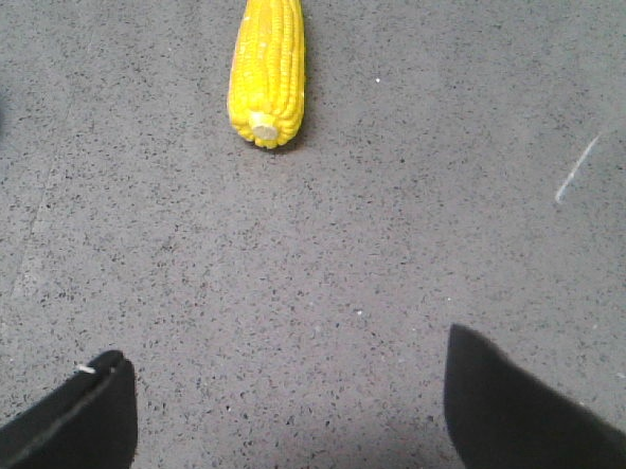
Along the tool axis, the corn sits beyond the tool tip by 0.259 m.
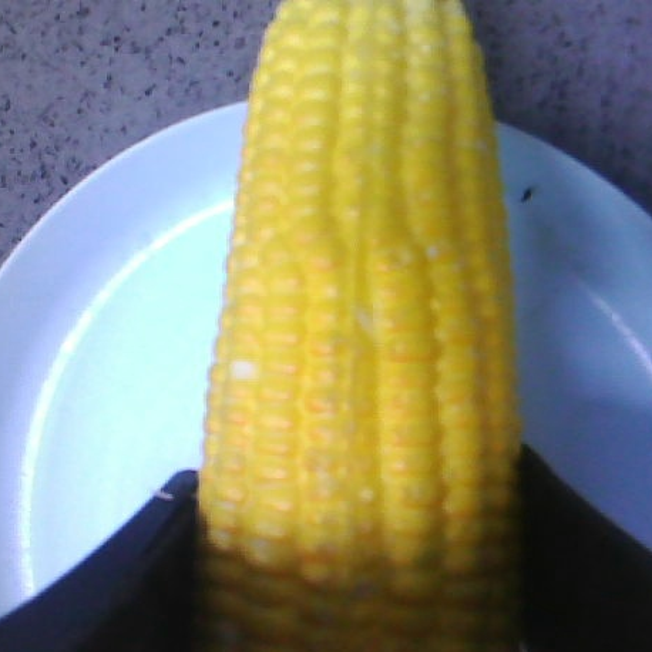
Along the tool axis, the plate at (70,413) sits beyond the tool tip by 0.058 m.
